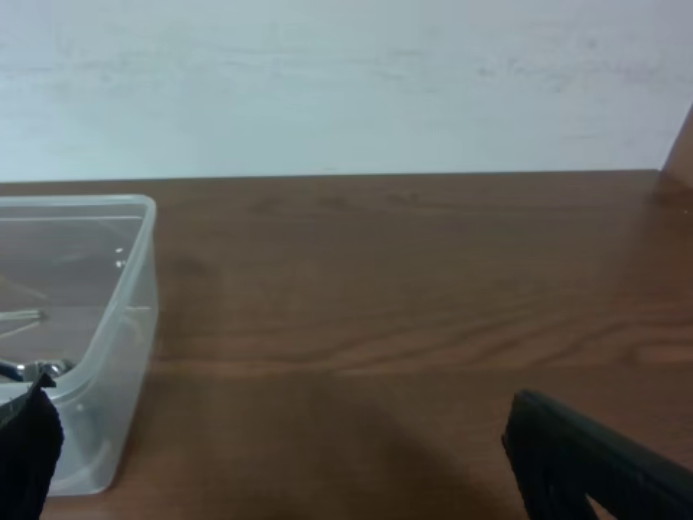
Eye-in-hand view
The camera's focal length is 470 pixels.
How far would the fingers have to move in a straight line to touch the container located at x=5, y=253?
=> 0.331m, roughly.
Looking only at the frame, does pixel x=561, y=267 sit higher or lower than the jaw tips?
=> Pixel x=561, y=267 is higher in the frame.
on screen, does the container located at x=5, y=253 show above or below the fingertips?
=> In the frame, the container located at x=5, y=253 is above the fingertips.
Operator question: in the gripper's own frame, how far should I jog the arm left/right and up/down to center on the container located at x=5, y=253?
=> It's 0.208m left and 0.072m down in the gripper's frame.
